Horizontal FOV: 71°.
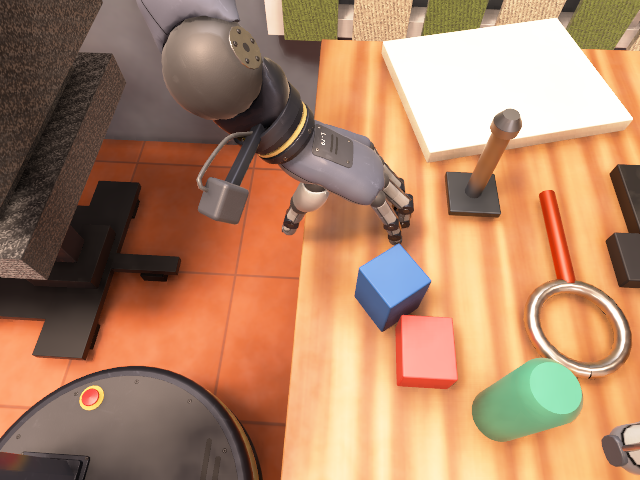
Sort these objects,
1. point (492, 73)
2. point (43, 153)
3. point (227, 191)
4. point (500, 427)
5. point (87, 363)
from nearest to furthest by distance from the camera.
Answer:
point (227, 191), point (500, 427), point (492, 73), point (43, 153), point (87, 363)

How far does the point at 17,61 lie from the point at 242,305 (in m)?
0.799

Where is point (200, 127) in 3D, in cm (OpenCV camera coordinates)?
(-40.2, -37.8, 150.0)

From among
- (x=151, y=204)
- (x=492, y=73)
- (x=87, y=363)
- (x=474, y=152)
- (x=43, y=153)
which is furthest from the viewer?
(x=151, y=204)

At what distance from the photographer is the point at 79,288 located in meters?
1.236

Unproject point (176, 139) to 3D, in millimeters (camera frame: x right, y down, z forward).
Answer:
(-501, -351, 1559)

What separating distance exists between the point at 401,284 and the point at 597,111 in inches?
15.79

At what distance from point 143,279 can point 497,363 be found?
3.593 feet

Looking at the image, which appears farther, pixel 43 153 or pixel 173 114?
pixel 173 114

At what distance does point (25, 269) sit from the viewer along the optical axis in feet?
2.446

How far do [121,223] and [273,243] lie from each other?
45.9 centimetres

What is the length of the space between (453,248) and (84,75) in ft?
2.751

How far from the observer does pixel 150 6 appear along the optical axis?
0.997 ft

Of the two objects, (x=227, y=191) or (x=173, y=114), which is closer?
(x=227, y=191)

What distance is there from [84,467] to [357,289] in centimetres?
70.3

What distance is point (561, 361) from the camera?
434 millimetres

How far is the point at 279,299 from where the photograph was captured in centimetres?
127.6

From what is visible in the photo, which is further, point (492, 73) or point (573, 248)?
point (492, 73)

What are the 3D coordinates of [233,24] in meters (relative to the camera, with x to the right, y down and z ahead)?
(-0.060, -0.149, 0.309)

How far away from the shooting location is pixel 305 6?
1.024 m

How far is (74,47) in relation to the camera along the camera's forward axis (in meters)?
0.765

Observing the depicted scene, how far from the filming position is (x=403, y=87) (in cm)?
61.5

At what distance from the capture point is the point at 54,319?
119.1 centimetres
